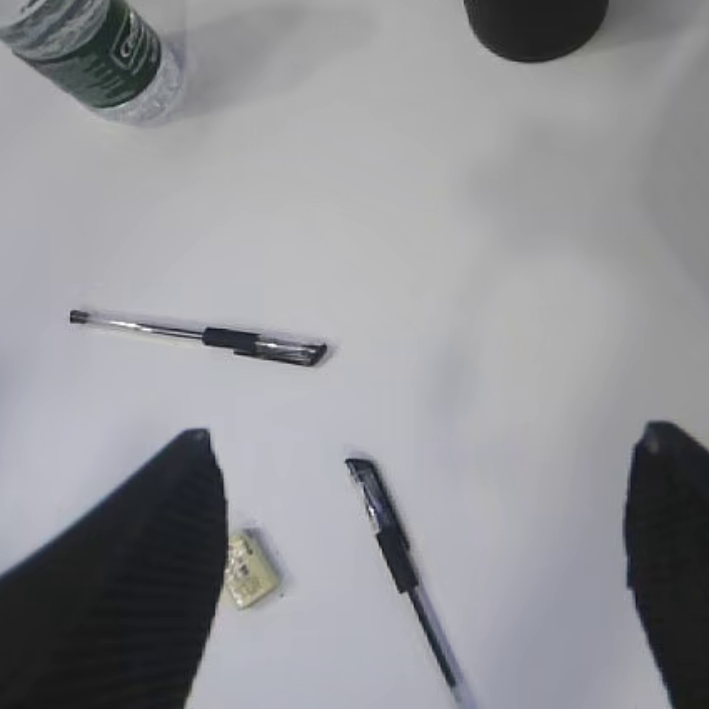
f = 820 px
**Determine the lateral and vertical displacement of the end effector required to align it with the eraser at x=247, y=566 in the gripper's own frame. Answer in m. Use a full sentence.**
The alignment correction needed for the eraser at x=247, y=566 in the gripper frame is 0.080 meters to the left and 0.221 meters down.

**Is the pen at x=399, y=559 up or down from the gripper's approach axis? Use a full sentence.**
In gripper coordinates, the vertical direction toward the pen at x=399, y=559 is down.

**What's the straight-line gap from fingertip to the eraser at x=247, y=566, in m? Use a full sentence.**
The eraser at x=247, y=566 sits 0.314 meters from the gripper's fingertips.

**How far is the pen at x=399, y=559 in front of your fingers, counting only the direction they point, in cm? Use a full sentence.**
The pen at x=399, y=559 lies ahead of the gripper tips, along the gripper axis, by 20.3 centimeters.

